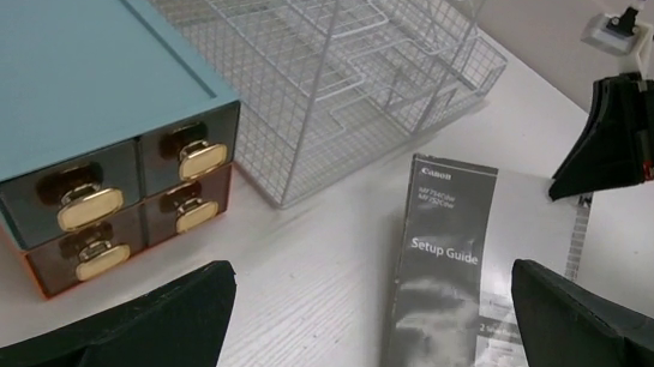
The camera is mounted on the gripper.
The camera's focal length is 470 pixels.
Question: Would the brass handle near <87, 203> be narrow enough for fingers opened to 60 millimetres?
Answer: Yep.

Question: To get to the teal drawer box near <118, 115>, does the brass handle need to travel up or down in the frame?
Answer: Up.

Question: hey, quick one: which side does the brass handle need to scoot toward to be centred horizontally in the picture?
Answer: Right.

